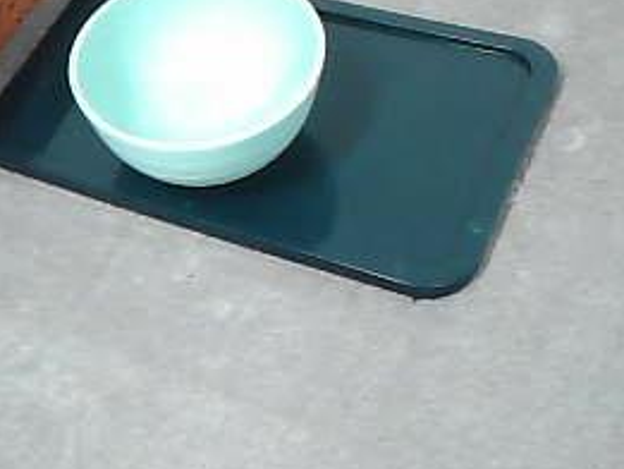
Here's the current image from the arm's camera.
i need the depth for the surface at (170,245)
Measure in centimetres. Around 51.1 centimetres.
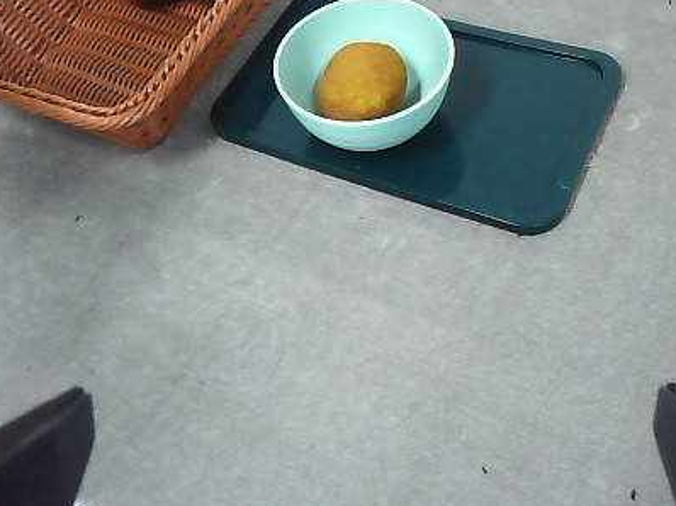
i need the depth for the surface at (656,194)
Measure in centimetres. Around 47.6 centimetres.
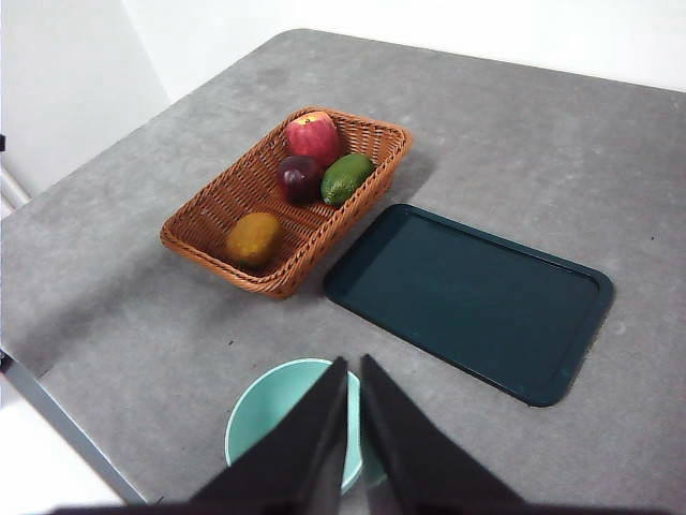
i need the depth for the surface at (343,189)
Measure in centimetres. Around 57.5 centimetres.
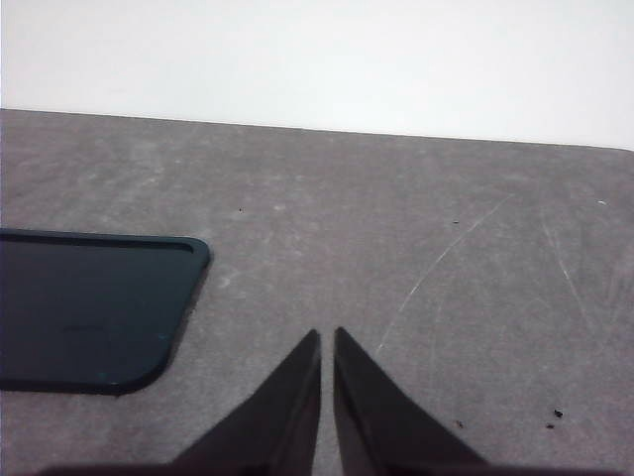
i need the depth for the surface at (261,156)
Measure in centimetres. Around 59.7 centimetres.
